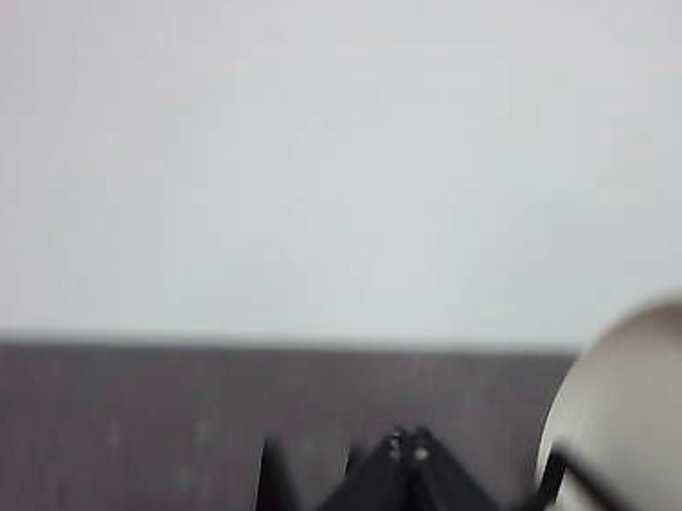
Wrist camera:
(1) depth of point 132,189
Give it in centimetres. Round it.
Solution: 77 cm
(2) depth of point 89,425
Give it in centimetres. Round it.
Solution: 64 cm
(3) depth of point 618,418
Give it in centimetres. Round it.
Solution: 52 cm
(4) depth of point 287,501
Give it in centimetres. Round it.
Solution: 44 cm
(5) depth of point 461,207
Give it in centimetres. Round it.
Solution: 83 cm
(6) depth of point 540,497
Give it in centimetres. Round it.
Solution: 51 cm
